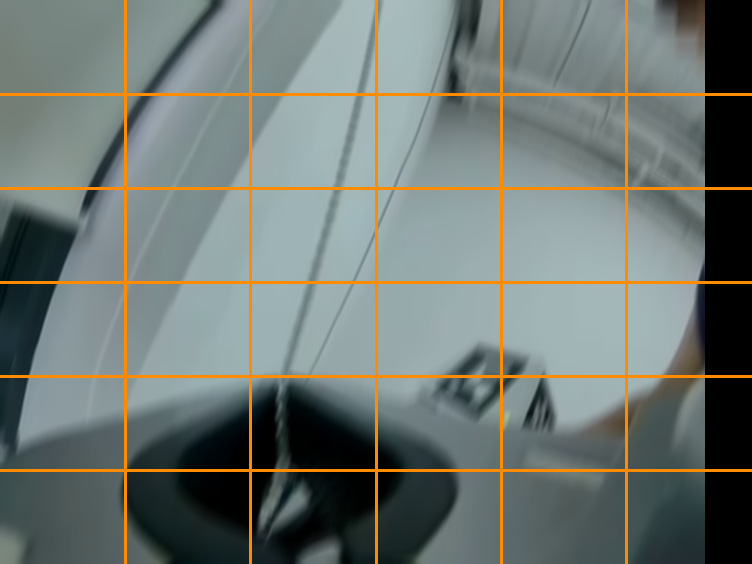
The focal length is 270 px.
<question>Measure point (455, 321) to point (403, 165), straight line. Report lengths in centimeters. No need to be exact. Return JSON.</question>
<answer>{"answer_cm": 105}</answer>
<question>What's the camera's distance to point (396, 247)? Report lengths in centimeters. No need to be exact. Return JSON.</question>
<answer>{"answer_cm": 173}</answer>
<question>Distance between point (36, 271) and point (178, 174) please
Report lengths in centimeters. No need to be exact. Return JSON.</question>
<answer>{"answer_cm": 26}</answer>
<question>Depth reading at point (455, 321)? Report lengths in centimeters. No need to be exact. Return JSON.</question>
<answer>{"answer_cm": 167}</answer>
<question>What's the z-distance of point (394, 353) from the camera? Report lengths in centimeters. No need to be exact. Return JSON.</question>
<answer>{"answer_cm": 167}</answer>
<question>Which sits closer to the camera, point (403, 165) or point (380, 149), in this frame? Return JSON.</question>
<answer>{"answer": "point (380, 149)"}</answer>
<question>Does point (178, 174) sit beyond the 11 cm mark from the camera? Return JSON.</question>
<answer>{"answer": true}</answer>
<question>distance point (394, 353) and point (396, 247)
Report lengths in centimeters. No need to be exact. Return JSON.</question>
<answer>{"answer_cm": 65}</answer>
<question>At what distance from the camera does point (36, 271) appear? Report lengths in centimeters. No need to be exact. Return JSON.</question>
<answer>{"answer_cm": 21}</answer>
